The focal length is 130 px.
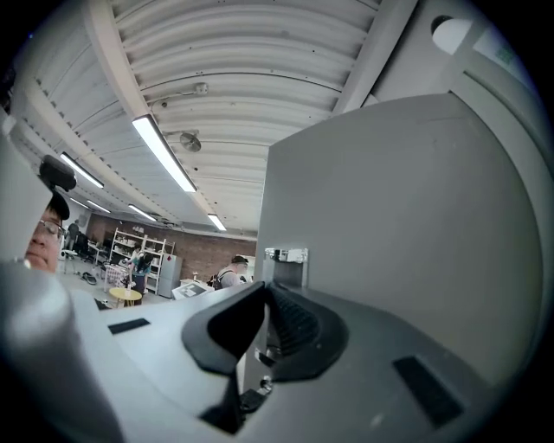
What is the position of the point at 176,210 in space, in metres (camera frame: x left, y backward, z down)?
(2.922, -3.498, -0.291)

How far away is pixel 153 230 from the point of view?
14.015 ft

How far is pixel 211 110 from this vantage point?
3.125ft

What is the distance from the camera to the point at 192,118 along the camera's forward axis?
1.01m

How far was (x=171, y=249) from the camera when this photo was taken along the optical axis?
4.12 metres

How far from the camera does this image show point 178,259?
4.02 meters

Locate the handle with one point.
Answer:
[286,264]

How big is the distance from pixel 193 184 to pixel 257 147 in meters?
0.98

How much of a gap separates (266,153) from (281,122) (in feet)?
1.45

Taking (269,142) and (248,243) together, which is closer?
(269,142)

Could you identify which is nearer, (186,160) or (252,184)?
(186,160)

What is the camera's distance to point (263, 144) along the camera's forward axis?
4.368 ft

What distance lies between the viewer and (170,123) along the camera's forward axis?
1011 mm

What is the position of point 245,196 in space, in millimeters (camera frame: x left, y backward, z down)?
(511, -2498, -455)

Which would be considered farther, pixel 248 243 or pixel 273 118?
pixel 248 243

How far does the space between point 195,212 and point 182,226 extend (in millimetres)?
1409

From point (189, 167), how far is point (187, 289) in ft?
6.79

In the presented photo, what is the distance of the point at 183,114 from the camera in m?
0.95
